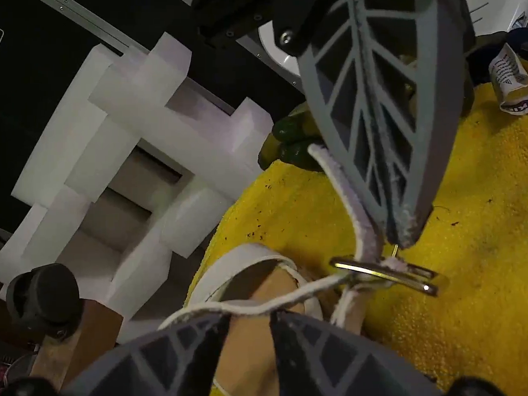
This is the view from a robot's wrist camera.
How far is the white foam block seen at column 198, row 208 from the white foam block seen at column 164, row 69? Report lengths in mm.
approx. 327 mm

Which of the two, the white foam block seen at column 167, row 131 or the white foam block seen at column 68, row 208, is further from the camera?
the white foam block seen at column 68, row 208

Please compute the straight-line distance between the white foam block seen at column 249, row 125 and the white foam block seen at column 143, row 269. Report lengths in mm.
approx. 476 mm

